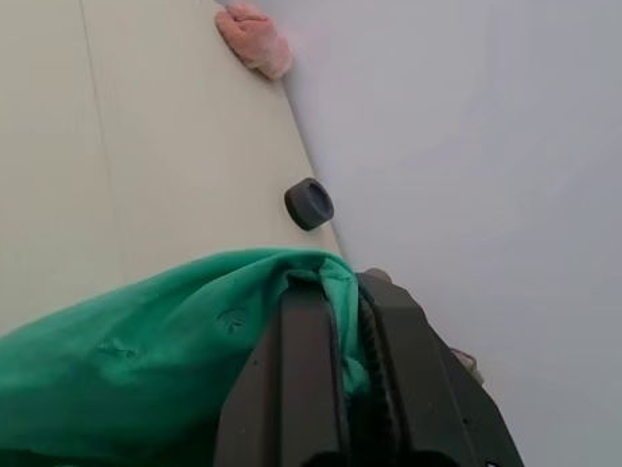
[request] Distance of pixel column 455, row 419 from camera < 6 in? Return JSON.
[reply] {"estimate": true}
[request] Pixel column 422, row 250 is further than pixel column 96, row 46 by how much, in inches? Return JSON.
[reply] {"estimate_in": 7.1}
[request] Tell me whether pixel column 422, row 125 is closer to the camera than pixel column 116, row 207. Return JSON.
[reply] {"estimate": false}
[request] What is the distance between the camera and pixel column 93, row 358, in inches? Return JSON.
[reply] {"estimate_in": 4.4}
